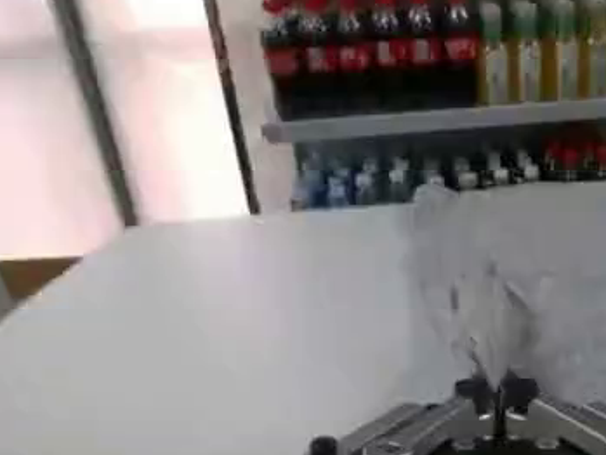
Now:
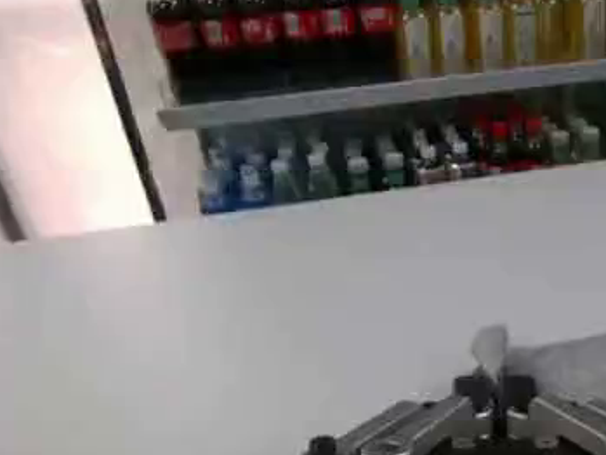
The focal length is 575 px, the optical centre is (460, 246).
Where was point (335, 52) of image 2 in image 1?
[421, 79]
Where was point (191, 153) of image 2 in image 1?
[288, 165]
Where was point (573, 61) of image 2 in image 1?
out of view
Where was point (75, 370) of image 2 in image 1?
[196, 315]
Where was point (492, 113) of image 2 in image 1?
[565, 141]
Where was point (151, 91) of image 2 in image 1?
[259, 108]
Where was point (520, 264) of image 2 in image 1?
[549, 264]
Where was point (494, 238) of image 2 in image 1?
[531, 243]
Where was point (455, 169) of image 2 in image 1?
hidden
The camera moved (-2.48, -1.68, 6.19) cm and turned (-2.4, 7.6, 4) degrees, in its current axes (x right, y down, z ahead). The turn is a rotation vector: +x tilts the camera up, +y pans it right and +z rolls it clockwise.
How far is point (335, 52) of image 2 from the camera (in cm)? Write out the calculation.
Same point in image 1: (421, 79)
Lens distortion: small
Corrected for the turn = (421, 79) rotated by (2.4, -7.6, -4) degrees = (329, 55)
Disparity in x = 329 - 335 = -6 px, too small to triangulate
Depth by eye ≈ 108.8 cm
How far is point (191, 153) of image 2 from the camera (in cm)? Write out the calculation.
Same point in image 1: (288, 165)
Lens distortion: small
Corrected for the turn = (288, 165) rotated by (2.4, -7.6, -4) degrees = (193, 151)
Disparity in x = 193 - 191 = 2 px, too small to triangulate
Depth by eye ≈ 132.7 cm
